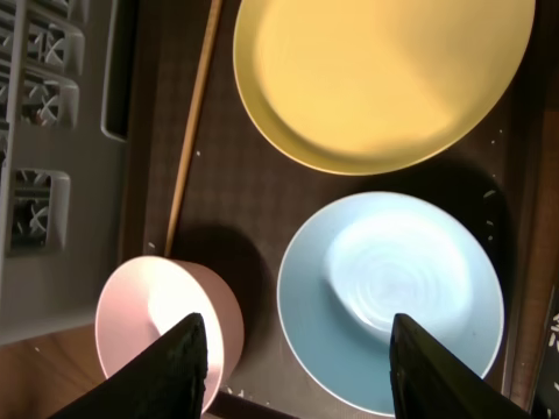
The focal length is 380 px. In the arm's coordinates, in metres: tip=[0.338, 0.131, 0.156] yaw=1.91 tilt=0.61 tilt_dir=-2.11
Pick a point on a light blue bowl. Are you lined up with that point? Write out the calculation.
Light blue bowl: pixel (391, 296)
Where the gripper would land, going straight down: (395, 269)
Gap right in the image ≈ -0.003 m
Gap up in the image ≈ -0.018 m
Image right, in the arm's axes = (cos(yaw), sin(yaw)) = (cos(1.91), sin(1.91)) = (-0.333, 0.943)
Image up, in the arm's axes = (-sin(yaw), cos(yaw)) = (-0.943, -0.333)
Move = gap right * image right + gap up * image up = -0.003 * (-0.333, 0.943) + (-0.018) * (-0.943, -0.333) = (0.018, 0.003) m
Goal = tip + move = (0.338, 0.131) + (0.018, 0.003) = (0.356, 0.134) m
Length of the move = sqrt(0.018^2 + 0.003^2) = 0.018 m
Lined up (within 0.02 m)? 0.018 < 0.02, so yes
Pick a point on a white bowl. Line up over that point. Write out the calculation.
White bowl: pixel (163, 314)
Where the gripper would land, going straight down: (395, 269)
Gap right in the image ≈ -0.190 m
Gap up in the image ≈ -0.049 m
Image right, in the arm's axes = (cos(yaw), sin(yaw)) = (cos(1.91), sin(1.91)) = (-0.333, 0.943)
Image up, in the arm's axes = (-sin(yaw), cos(yaw)) = (-0.943, -0.333)
Move = gap right * image right + gap up * image up = -0.190 * (-0.333, 0.943) + (-0.049) * (-0.943, -0.333) = (0.109, -0.163) m
Goal = tip + move = (0.338, 0.131) + (0.109, -0.163) = (0.447, -0.032) m
Length of the move = sqrt(0.109^2 + (-0.163)^2) = 0.196 m
Lined up already (within 0.02 m)? 0.196 >= 0.02, so no
